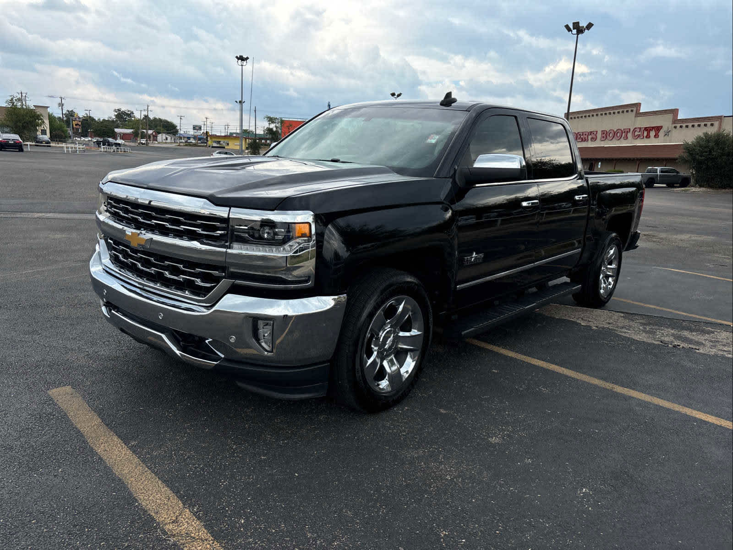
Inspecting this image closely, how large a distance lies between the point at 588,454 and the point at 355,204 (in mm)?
2027

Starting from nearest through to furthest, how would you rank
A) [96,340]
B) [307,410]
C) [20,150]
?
[307,410] → [96,340] → [20,150]

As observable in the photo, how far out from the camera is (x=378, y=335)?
3.50m

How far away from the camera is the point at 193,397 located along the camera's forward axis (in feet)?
12.1

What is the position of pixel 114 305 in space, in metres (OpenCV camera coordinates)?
(-1.57, 0.19, 3.59)

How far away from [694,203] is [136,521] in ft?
101

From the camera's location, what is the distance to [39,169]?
2391cm

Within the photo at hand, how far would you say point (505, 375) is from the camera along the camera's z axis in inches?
177

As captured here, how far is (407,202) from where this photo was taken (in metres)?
3.55

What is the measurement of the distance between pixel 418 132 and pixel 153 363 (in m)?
2.59

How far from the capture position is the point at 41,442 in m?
3.10

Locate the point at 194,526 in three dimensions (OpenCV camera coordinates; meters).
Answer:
(-0.75, 1.11, 2.54)

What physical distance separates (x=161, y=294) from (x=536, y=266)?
10.4 feet

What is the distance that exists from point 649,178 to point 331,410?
4482 cm

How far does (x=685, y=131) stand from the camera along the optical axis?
46.4 metres

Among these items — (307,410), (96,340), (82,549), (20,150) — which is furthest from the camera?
(20,150)

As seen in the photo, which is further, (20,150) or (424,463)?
(20,150)

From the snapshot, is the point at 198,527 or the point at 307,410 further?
the point at 307,410

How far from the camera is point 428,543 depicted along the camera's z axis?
254 centimetres

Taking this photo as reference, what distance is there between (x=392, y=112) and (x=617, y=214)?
3137mm

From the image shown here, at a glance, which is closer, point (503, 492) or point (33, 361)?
point (503, 492)

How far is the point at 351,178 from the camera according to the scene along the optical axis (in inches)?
140

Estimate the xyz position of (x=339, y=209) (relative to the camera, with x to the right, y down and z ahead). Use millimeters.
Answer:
(-144, -350, 3094)
